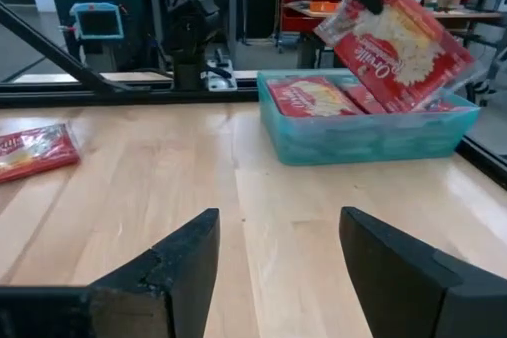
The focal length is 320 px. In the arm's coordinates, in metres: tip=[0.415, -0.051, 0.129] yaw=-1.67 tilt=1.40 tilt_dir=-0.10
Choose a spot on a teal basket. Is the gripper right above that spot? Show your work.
Teal basket: at (316, 141)
Spot straight below the gripper: below the picture
Error right in the picture ≈ 0.068 m
Error up in the picture ≈ 0.252 m
Picture right, in the arm's axes = (cos(yaw), sin(yaw)) = (cos(-1.67), sin(-1.67)) = (-0.099, -0.995)
Picture up, in the arm's axes = (-sin(yaw), cos(yaw)) = (0.995, -0.099)
Move = error right × picture right + error up × picture up = 0.068 × (-0.099, -0.995) + 0.252 × (0.995, -0.099) = (0.244, -0.093) m
New position = tip + move = (0.415, -0.051) + (0.244, -0.093) = (0.659, -0.144) m
Distance to move = √(0.244² + (-0.093)²) = 0.261 m
Lined up (within 0.02 m)? 0.261 ≥ 0.02, so no
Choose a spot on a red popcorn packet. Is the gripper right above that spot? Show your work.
Red popcorn packet: at (407, 59)
Spot straight below the gripper: below the picture
Error right in the picture ≈ 0.178 m
Error up in the picture ≈ 0.309 m
Picture right, in the arm's axes = (cos(yaw), sin(yaw)) = (cos(-1.67), sin(-1.67)) = (-0.099, -0.995)
Picture up, in the arm's axes = (-sin(yaw), cos(yaw)) = (0.995, -0.099)
Move = error right × picture right + error up × picture up = 0.178 × (-0.099, -0.995) + 0.309 × (0.995, -0.099) = (0.290, -0.208) m
New position = tip + move = (0.415, -0.051) + (0.290, -0.208) = (0.705, -0.259) m
Distance to move = √(0.290² + (-0.208)²) = 0.357 m
Lined up (within 0.02 m)? 0.357 ≥ 0.02, so no
